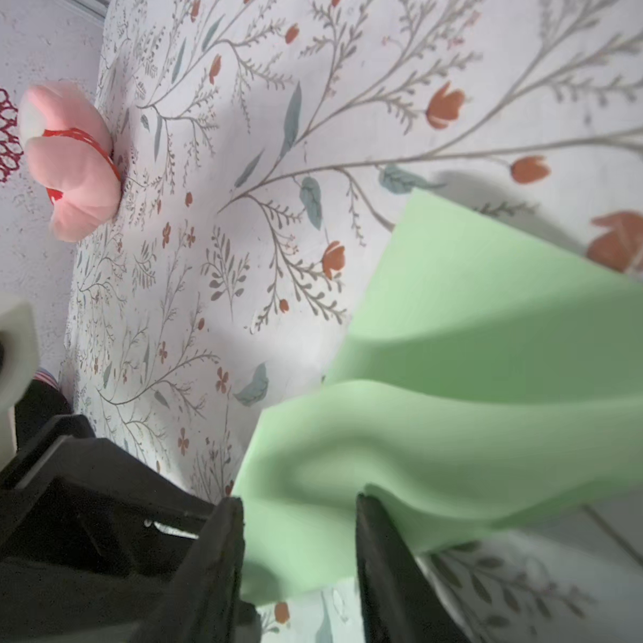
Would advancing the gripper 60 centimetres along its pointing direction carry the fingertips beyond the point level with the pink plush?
yes
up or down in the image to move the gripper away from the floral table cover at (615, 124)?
down
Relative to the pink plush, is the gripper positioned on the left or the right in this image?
right
